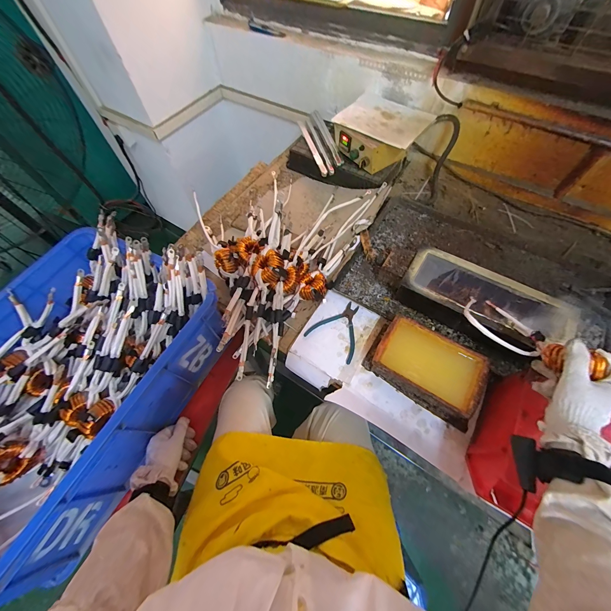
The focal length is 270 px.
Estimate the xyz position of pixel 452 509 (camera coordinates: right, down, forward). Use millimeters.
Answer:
(614, 855, 1141)

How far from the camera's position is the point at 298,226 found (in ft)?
2.838

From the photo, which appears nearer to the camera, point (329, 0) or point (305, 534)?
point (305, 534)

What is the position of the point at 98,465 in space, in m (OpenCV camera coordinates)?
(-0.352, 0.272, 0.464)

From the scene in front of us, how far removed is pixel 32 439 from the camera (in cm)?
57.3

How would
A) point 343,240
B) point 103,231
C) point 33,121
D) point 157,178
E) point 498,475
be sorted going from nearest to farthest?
1. point 498,475
2. point 103,231
3. point 343,240
4. point 33,121
5. point 157,178

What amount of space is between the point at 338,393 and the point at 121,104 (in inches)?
54.44

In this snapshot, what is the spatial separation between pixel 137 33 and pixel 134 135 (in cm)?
38.2

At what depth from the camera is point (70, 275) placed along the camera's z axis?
2.187 ft

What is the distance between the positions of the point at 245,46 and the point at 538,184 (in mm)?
1127

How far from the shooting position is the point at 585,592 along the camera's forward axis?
0.258m

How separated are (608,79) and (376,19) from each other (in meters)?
0.618

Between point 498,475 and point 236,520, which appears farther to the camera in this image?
point 236,520

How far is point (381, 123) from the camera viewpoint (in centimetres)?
82.5

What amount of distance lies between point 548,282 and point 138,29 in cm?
147.9

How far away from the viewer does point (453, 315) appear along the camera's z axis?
597mm

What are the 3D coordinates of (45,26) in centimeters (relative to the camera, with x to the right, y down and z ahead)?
(-96.8, -104.0, 101.5)

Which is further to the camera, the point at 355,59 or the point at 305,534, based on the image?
the point at 355,59

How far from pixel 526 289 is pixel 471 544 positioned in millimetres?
1124

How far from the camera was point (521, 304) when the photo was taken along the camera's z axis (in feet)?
1.899

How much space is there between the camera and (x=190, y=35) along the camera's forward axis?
1.039 m

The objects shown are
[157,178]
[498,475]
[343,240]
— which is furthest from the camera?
[157,178]

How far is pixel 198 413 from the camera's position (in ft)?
2.100
